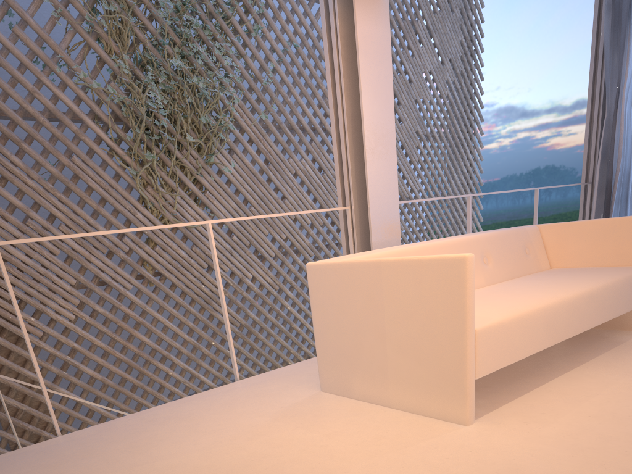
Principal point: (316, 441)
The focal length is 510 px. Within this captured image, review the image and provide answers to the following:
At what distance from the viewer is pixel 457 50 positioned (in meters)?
4.46

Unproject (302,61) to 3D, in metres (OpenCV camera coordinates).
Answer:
(-0.13, -3.51, 4.69)

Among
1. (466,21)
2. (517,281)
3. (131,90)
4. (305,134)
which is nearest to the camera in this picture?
(517,281)

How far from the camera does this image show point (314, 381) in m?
1.55

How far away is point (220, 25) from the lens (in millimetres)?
2881

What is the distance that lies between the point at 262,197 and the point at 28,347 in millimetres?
2447

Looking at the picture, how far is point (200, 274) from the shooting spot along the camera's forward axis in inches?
121

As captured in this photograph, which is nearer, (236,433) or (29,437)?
(236,433)

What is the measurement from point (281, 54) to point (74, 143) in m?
1.52

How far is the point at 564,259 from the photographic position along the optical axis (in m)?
1.74

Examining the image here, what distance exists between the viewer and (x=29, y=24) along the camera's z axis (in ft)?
7.38

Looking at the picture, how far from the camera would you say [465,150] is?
15.9 feet

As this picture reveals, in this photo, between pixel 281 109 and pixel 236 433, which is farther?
pixel 281 109

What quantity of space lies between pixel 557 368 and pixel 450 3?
4566 mm

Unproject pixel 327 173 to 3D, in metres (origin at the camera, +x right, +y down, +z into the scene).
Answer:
(0.08, -1.92, 3.65)

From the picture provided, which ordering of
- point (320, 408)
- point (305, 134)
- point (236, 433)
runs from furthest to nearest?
point (305, 134) > point (320, 408) > point (236, 433)

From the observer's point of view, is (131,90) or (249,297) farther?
(249,297)

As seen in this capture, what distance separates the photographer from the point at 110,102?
8.30 ft

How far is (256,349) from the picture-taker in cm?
349

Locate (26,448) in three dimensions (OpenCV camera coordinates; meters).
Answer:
(-0.74, 0.02, 1.30)

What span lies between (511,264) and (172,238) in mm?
2011

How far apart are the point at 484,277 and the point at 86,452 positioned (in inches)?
48.7

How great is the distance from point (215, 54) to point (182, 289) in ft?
4.33
